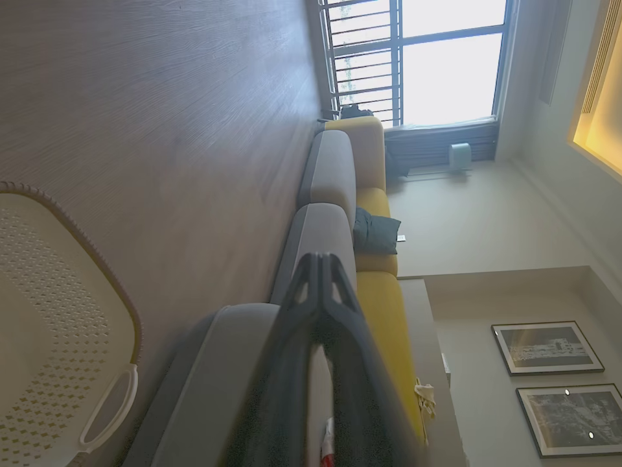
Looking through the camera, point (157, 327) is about 0.74 meters away.
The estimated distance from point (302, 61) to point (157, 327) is 2.48 meters.
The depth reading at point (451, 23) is 3.15 meters.
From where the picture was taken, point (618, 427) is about 1.81 meters away.
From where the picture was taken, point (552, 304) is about 2.53 meters away.
